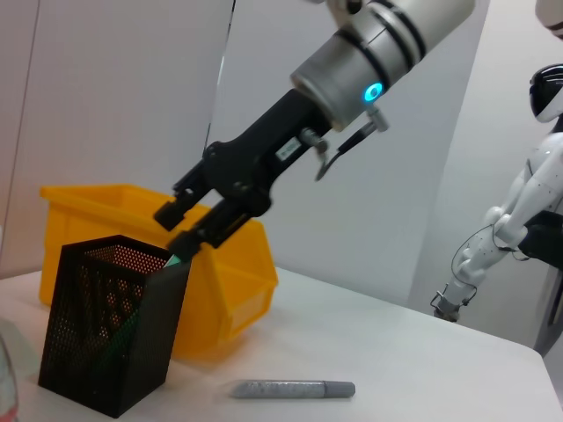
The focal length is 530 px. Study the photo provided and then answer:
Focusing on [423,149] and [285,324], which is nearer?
[285,324]

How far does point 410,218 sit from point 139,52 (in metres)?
0.474

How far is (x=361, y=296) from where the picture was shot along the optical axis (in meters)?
0.841

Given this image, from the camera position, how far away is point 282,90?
0.891 metres

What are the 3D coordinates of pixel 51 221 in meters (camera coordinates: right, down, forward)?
(-0.218, 0.008, 0.525)

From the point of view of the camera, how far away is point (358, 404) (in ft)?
1.605

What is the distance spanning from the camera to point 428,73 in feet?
2.709

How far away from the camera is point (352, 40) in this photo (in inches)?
14.03

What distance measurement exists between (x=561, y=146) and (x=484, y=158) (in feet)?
1.986

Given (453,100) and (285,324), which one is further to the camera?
(453,100)

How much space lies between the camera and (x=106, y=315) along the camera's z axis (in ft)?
1.248

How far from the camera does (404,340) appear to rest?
685mm

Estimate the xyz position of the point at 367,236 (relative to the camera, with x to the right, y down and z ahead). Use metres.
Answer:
(0.150, 0.037, 0.876)

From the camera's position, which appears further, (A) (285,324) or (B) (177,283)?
(A) (285,324)

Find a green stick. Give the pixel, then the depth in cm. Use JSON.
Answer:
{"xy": [175, 260], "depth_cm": 41.6}

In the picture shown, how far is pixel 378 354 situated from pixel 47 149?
0.443 m

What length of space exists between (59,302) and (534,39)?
239.1 centimetres

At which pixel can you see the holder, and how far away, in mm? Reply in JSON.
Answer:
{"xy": [106, 335], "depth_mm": 382}

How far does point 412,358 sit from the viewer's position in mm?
631
